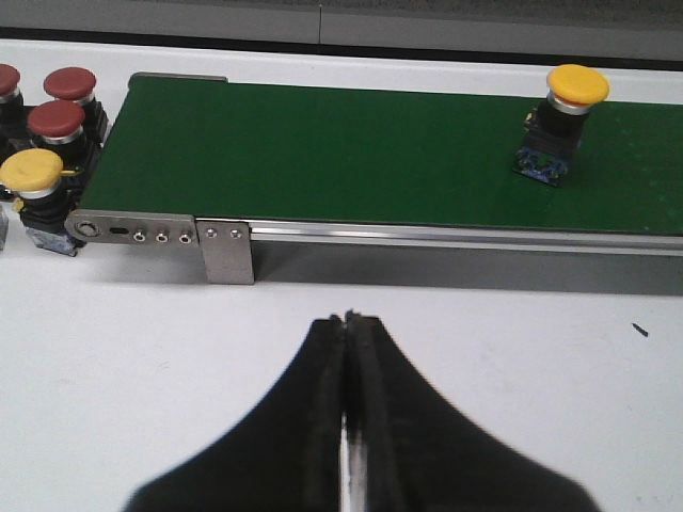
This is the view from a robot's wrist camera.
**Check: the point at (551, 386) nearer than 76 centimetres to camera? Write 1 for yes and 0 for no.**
1

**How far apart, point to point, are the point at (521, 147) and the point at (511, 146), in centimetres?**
approximately 3.4 centimetres

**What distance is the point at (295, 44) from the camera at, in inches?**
approximately 23.6 inches

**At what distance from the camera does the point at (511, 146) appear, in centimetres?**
approximately 40.5 centimetres

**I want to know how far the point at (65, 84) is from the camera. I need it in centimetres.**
approximately 40.8 centimetres

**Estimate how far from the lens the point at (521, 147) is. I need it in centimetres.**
approximately 37.1 centimetres

